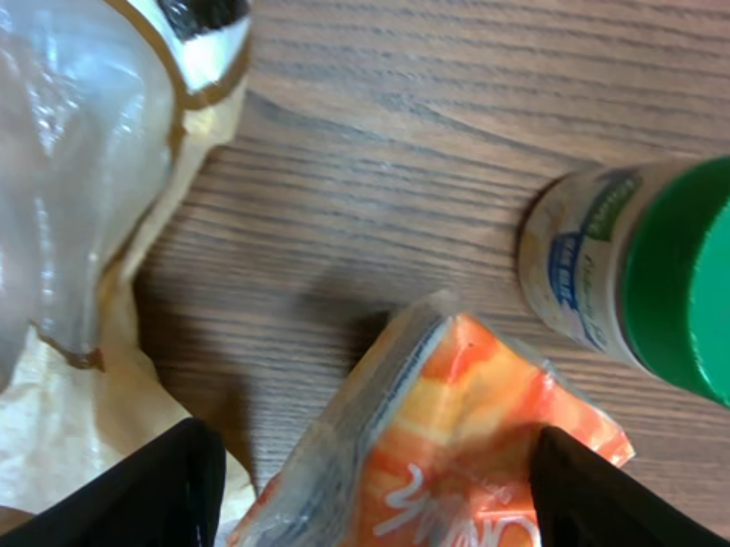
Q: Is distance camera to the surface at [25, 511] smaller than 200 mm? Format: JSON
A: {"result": true}
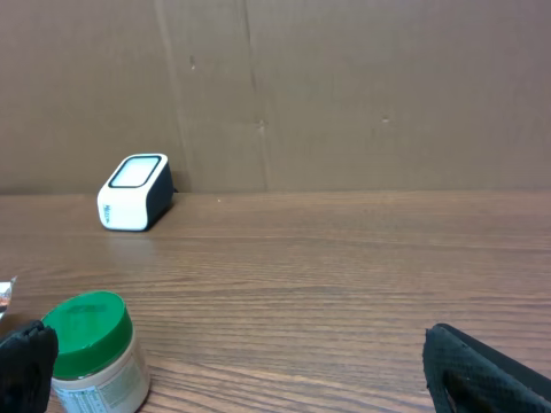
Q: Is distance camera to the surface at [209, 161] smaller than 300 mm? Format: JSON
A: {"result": false}
